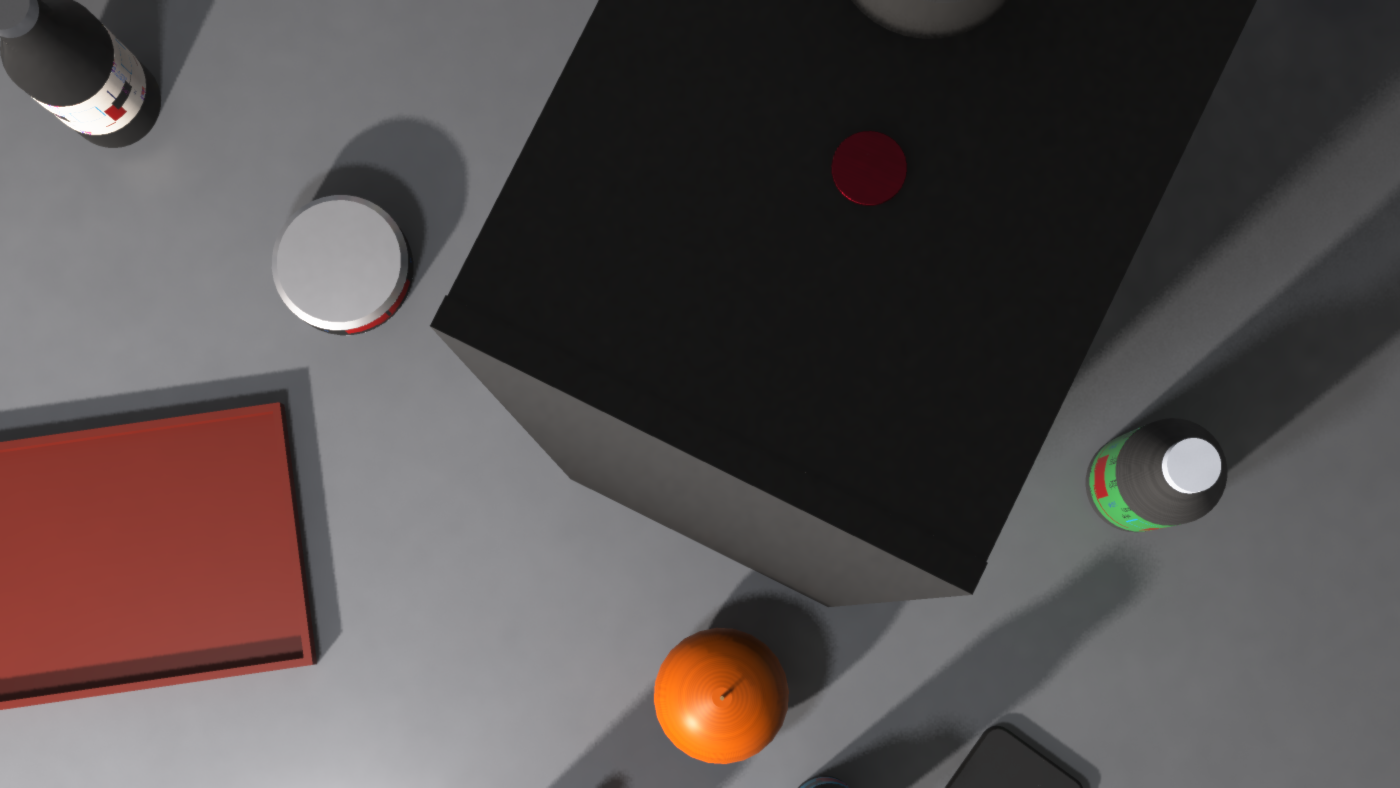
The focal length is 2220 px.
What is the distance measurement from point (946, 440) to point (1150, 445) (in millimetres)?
629

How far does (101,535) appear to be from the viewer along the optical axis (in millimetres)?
1390

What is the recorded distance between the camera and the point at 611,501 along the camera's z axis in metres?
1.396

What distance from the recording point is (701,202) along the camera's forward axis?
2.196ft

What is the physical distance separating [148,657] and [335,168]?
0.329 meters

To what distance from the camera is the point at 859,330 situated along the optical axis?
66.6 centimetres

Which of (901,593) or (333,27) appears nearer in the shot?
(901,593)

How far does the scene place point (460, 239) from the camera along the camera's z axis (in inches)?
55.60

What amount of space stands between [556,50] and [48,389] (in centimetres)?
38.8

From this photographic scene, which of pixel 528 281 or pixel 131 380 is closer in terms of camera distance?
pixel 528 281

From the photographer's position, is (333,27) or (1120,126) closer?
(1120,126)

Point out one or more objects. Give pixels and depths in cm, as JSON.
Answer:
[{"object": "coin", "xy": [869, 168], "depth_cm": 66.8}, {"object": "bottle", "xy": [1157, 476], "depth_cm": 125.2}]

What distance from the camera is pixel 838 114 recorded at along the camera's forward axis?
67.2cm

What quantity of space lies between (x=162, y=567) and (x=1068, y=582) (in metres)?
0.568

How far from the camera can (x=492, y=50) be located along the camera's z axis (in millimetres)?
1425

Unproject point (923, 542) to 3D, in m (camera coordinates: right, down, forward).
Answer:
(0.066, 0.044, 0.659)

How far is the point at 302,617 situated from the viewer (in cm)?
137.2

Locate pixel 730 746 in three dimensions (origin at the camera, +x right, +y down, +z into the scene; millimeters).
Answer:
(18, 209, 1316)
